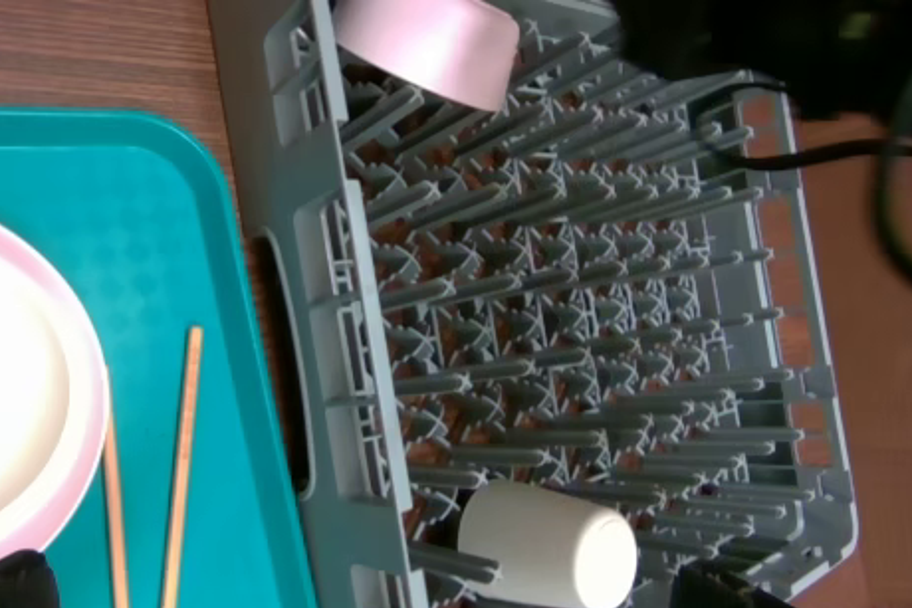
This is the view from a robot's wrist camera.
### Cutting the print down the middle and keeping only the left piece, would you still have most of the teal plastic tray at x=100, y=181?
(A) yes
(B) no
(A) yes

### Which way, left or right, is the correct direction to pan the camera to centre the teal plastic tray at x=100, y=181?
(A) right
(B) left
(B) left

